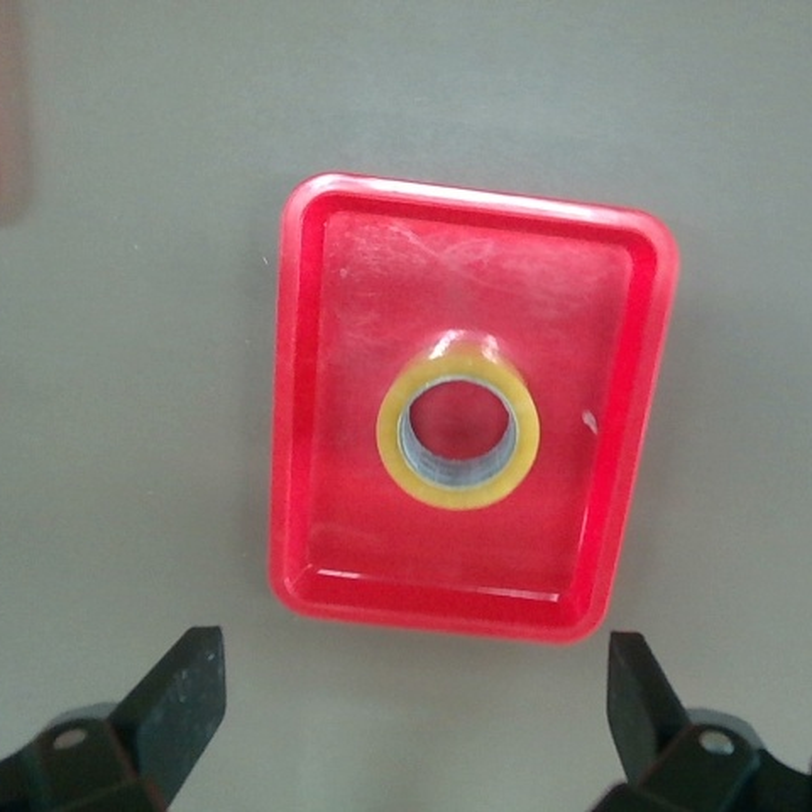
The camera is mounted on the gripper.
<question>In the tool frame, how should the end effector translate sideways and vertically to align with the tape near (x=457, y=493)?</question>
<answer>Right by 0.8 centimeters and down by 3.4 centimeters.</answer>
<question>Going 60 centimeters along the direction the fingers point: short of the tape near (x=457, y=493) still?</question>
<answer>No.</answer>
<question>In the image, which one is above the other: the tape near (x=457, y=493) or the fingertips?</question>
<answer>The tape near (x=457, y=493).</answer>
